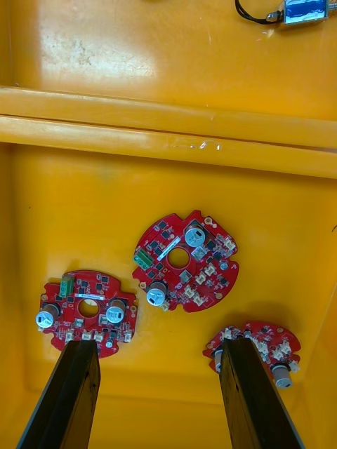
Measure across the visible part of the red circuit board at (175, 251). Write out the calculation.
True span ≈ 9.1 cm
Opposite edges: (150, 226), (222, 298)
Apparent span = √((222 - 150)² + (298 - 226)²) = 102 px
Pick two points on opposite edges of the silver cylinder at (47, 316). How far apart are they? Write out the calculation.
True span ≈ 1.6 cm
Opposite edges: (40, 310), (54, 322)
Apparent span = √((54 - 40)² + (322 - 310)²) = 18 px
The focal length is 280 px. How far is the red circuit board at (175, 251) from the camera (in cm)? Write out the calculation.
Distance = focal length × true span / apparent span = 280 × 9.1 / 102 = 25.0 cm
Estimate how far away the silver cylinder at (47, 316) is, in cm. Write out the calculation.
Distance = focal length × true span / apparent span = 280 × 1.6 / 18 = 24.9 cm
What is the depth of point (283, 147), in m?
0.161
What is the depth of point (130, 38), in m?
0.201
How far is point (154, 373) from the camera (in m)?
0.294
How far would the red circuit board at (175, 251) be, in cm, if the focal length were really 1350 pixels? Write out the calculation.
Distance = focal length × true span / apparent span = 1350 × 9.1 / 102 = 120.4 cm
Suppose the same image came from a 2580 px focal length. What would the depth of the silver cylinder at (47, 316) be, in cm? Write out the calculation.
Distance = focal length × true span / apparent span = 2580 × 1.6 / 18 = 229.3 cm
